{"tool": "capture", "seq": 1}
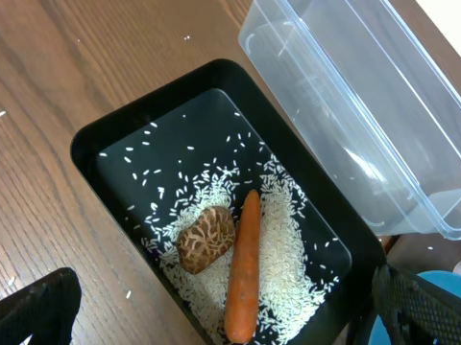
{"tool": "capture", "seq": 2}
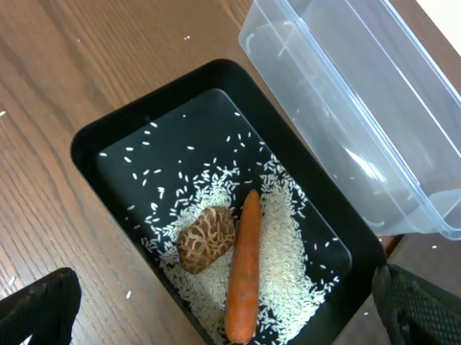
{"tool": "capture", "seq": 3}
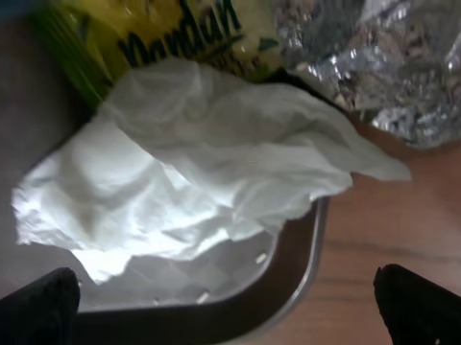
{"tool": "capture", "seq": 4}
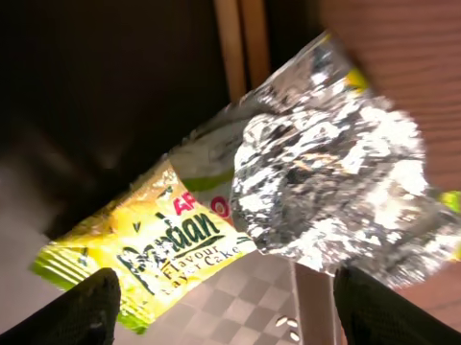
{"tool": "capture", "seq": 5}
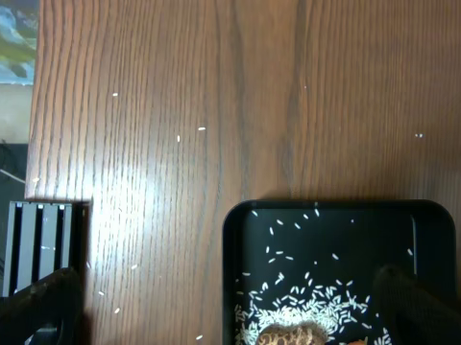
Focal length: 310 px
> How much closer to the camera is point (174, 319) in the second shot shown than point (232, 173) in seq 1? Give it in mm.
54
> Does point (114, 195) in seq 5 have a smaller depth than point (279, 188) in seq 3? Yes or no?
no
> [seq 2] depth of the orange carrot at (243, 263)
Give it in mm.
277
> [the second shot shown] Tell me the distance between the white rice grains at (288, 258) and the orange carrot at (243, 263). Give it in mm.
60
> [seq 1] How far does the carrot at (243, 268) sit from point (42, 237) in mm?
173
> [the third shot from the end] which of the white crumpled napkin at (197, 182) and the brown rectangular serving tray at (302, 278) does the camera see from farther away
brown rectangular serving tray
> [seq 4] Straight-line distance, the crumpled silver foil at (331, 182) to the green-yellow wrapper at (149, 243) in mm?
65
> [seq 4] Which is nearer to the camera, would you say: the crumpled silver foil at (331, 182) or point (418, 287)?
crumpled silver foil at (331, 182)
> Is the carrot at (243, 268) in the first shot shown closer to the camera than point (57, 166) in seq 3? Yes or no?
no
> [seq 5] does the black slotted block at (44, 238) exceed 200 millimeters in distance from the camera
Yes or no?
yes
